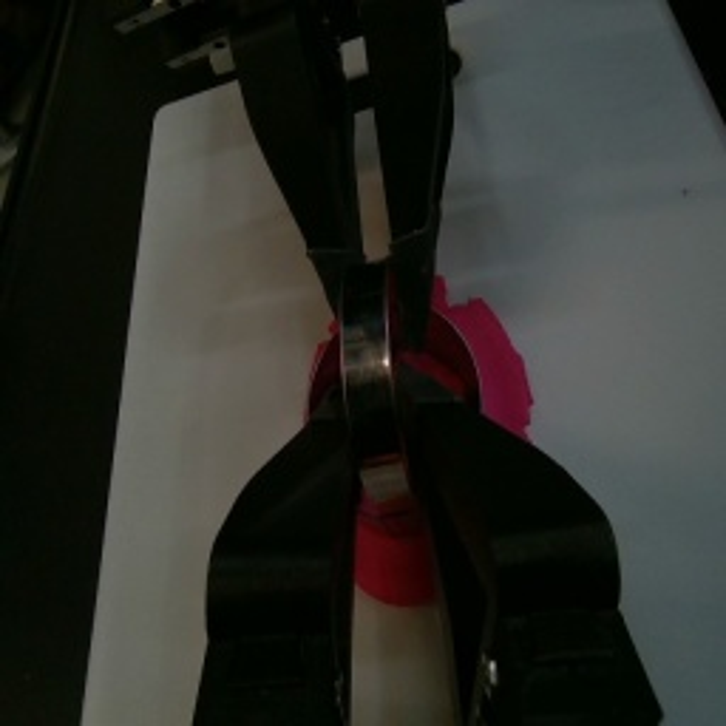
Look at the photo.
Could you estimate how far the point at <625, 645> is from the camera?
about 67 mm
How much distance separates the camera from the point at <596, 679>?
about 64 mm
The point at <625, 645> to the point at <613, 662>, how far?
about 3 mm
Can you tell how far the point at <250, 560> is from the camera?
about 71 mm
